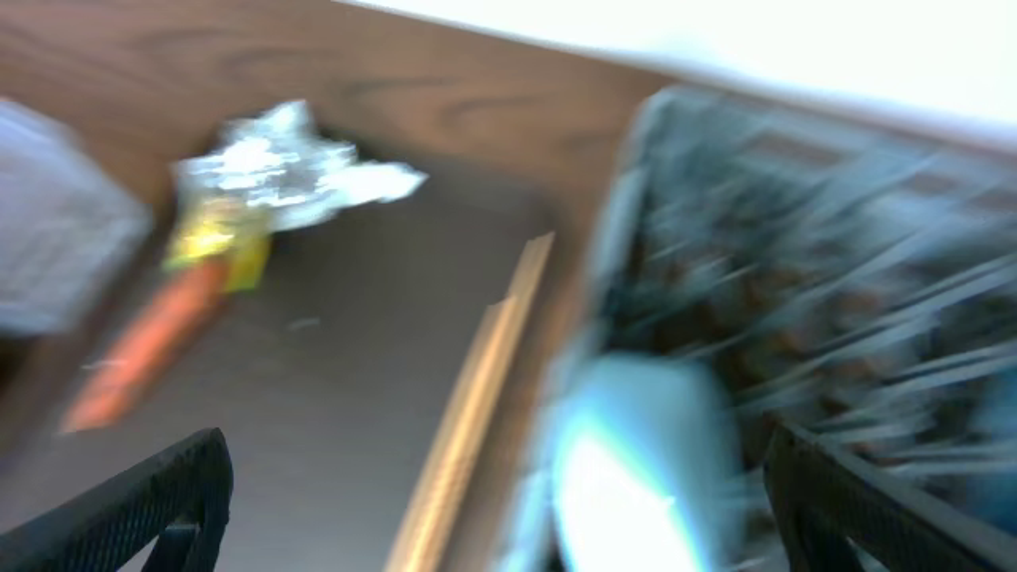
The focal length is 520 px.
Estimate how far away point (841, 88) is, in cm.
42.5
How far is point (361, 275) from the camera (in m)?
0.38
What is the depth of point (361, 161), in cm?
40.0
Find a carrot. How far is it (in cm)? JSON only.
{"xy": [175, 315], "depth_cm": 34.7}
